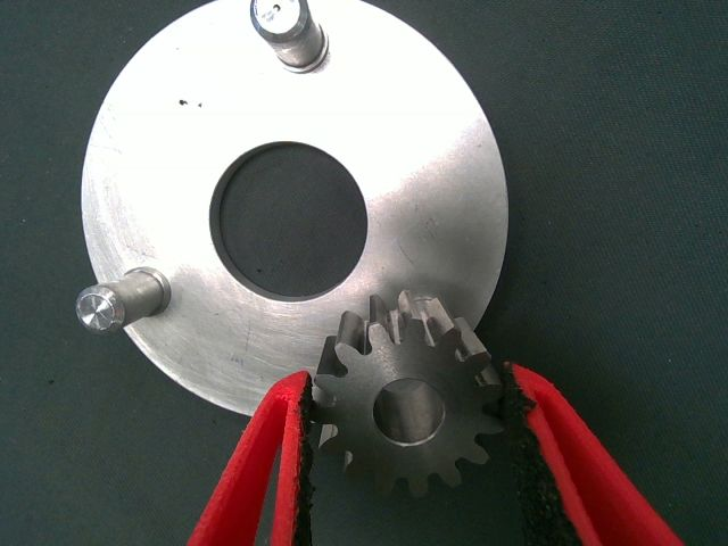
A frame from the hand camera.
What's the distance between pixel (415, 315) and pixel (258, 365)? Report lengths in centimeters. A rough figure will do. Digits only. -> 7
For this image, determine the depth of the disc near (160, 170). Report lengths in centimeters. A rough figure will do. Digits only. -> 13
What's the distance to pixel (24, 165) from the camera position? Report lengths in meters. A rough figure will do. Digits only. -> 0.14
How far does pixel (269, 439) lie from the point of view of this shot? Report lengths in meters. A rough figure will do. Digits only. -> 0.08
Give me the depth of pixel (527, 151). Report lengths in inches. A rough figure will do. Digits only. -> 5
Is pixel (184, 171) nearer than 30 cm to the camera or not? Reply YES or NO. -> YES.
